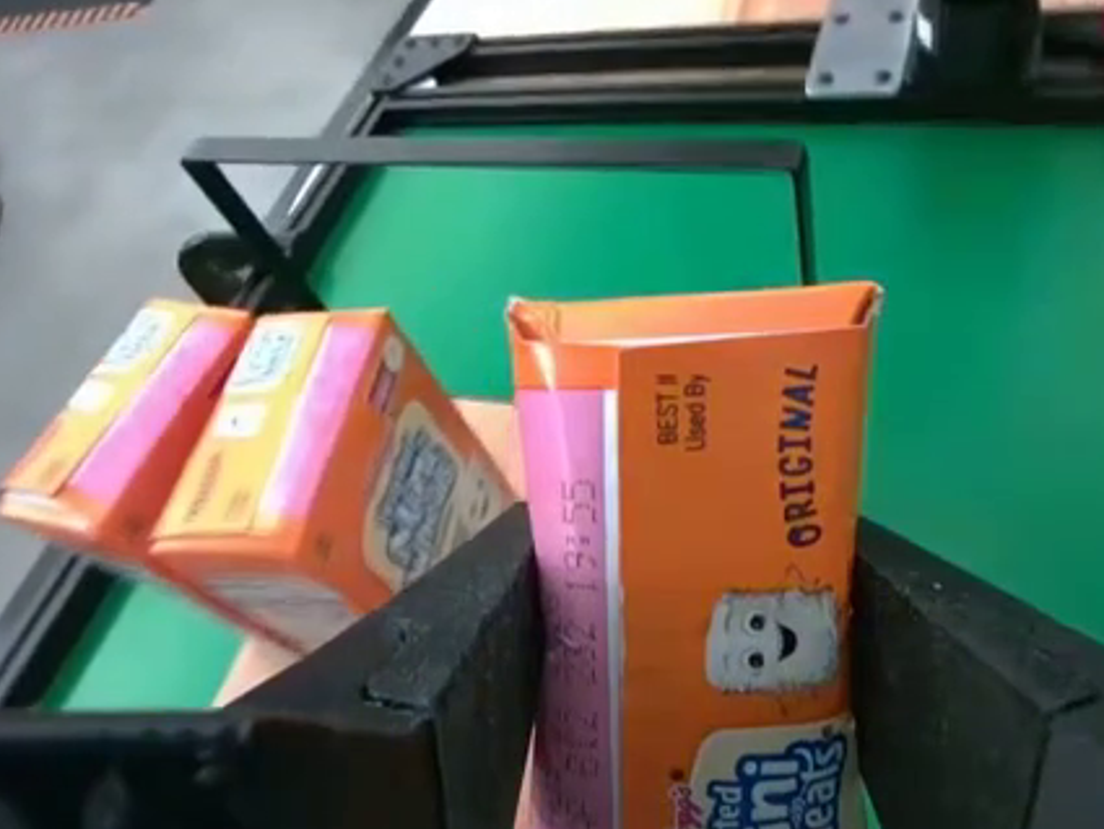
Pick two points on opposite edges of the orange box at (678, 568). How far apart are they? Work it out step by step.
True size ≈ 3.3 cm
Opposite edges: (539, 571), (851, 566)
Size in the image = √((851 - 539)² + (571 - 566)²) = 312 px
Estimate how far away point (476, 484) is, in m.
0.273
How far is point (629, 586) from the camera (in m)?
0.085
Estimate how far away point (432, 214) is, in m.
0.500
